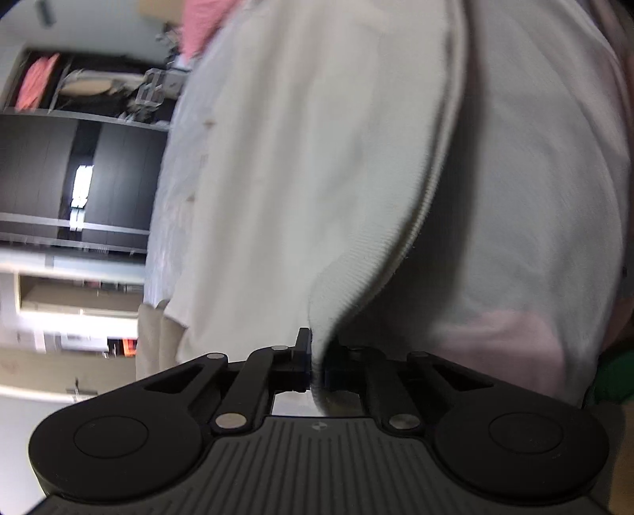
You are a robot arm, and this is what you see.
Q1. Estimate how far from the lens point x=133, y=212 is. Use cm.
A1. 209.1 cm.

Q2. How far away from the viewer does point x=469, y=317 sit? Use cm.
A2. 10.5 cm.

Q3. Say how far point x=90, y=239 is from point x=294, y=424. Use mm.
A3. 2674 mm.

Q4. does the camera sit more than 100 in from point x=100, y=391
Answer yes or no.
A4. No.

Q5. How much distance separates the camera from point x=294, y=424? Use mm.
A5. 62 mm.

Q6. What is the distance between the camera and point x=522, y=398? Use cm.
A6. 6.1 cm.

